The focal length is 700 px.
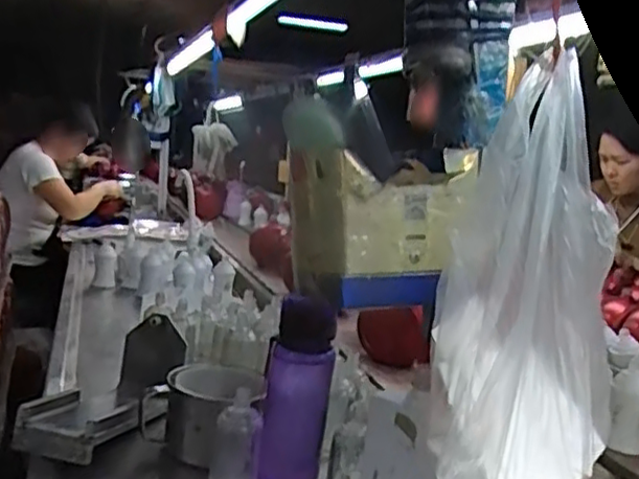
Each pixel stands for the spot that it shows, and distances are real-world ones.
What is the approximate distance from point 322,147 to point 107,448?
1.545ft

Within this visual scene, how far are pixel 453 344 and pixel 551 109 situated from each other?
0.20 m

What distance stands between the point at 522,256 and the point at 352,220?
0.14 meters

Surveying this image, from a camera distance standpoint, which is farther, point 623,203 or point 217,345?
point 623,203

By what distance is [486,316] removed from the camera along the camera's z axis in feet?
1.74

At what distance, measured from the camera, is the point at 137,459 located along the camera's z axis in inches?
32.89

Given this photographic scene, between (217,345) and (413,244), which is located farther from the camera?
(217,345)

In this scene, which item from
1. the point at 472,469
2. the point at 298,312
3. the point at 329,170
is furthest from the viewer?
the point at 298,312

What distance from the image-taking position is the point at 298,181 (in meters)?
0.65

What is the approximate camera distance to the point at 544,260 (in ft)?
1.68

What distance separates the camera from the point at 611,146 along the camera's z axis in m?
2.22

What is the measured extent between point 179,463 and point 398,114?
49.1 cm

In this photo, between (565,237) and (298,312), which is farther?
(298,312)

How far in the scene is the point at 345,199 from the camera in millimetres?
596

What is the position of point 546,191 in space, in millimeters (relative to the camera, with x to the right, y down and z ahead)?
(164, -34, 511)

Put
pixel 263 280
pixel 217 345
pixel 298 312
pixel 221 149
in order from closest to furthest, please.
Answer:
pixel 298 312 → pixel 217 345 → pixel 263 280 → pixel 221 149

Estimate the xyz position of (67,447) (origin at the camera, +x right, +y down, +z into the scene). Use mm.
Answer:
(-289, 238, 796)

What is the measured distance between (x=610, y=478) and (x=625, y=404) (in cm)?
11.8

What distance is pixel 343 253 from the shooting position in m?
0.60

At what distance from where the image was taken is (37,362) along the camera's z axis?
196.9cm

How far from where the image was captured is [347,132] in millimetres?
600

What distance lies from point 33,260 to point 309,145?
2.22 m

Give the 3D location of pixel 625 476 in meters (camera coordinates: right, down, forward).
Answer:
(0.377, 0.292, 0.865)
